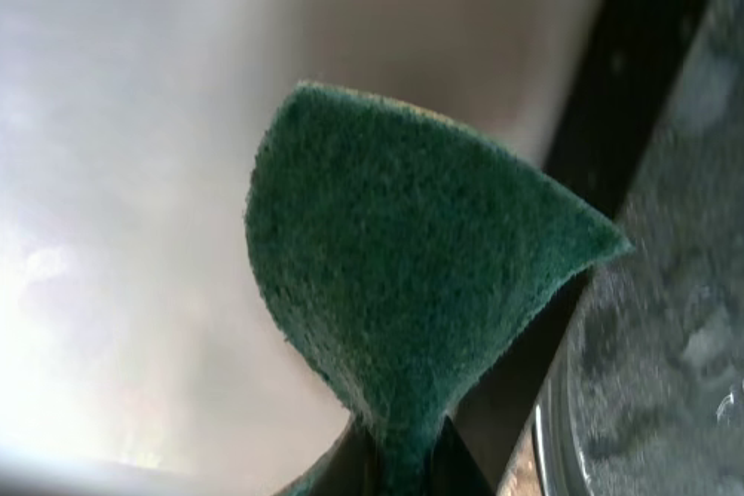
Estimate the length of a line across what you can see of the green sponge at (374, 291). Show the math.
True span ~ 5.1 cm
Opposite edges: (248, 201), (486, 370)
Span in pixels = sqrt((486 - 248)**2 + (370 - 201)**2) = 292 px
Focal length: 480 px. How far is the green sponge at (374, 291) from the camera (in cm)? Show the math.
Distance from the camera = focal length * true span / span in pixels = 480 * 5.1 / 292 = 8.4 cm
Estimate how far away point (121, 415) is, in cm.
15.9
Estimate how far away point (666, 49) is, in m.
0.124
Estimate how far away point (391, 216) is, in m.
0.079
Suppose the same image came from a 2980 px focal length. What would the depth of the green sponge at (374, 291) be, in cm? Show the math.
Distance from the camera = focal length * true span / span in pixels = 2980 * 5.1 / 292 = 52.0 cm
